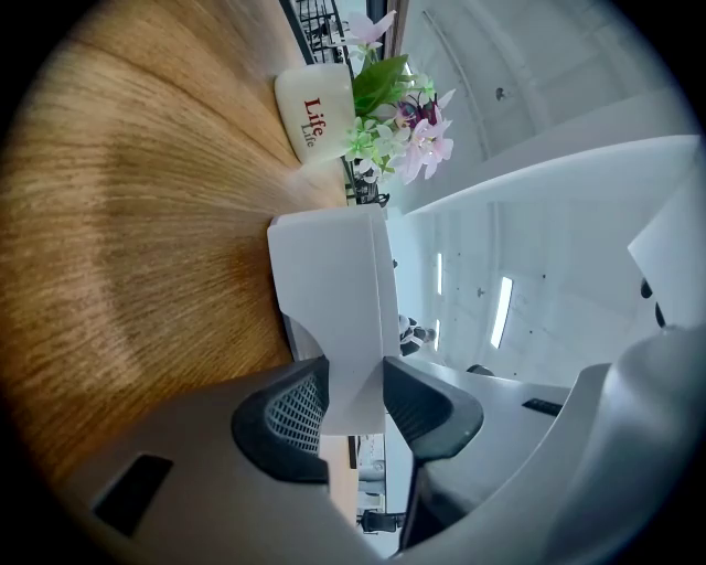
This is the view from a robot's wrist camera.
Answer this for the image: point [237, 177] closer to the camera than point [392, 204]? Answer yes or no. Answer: Yes
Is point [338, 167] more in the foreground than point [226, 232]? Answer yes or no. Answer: No
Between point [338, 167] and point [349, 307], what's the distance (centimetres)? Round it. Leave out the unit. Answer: 64
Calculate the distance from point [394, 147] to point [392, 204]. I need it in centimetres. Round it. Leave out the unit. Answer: 551
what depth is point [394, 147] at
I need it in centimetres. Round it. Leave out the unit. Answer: 11
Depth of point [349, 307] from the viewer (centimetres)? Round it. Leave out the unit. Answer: 10
